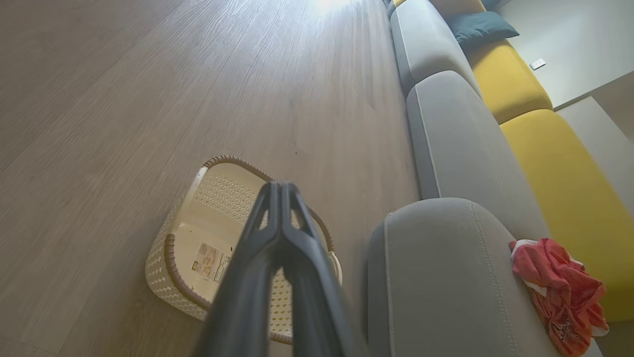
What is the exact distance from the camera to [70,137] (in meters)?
0.438

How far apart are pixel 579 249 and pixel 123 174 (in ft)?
5.710

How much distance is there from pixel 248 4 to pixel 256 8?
34 mm

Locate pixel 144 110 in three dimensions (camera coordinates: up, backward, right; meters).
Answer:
(0.137, -0.557, -0.351)

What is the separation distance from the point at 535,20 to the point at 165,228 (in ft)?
11.128

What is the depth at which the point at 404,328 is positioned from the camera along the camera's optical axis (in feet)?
2.143

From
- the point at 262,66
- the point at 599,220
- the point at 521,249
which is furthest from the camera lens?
the point at 599,220

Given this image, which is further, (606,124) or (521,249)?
(606,124)

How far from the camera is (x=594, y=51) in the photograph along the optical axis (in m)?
2.082

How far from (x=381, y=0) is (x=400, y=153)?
2.074 m

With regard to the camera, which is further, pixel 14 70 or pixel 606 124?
pixel 606 124

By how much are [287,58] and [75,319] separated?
95.5cm

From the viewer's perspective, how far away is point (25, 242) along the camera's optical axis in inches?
13.84

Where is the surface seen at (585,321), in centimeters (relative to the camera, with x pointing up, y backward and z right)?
(-26.2, -58.6, 49.1)

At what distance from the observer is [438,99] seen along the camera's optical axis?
5.234 ft

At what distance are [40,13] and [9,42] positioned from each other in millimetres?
97

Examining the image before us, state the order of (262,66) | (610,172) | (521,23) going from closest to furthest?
(262,66) → (610,172) → (521,23)

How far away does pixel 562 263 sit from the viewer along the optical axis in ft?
2.063

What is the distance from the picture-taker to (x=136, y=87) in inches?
22.06

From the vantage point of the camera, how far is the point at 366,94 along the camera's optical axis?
1.459 m

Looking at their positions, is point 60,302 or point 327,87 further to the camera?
point 327,87

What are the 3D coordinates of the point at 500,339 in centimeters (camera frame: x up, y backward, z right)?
(-27.7, -55.2, 31.5)

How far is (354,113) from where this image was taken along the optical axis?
4.177ft
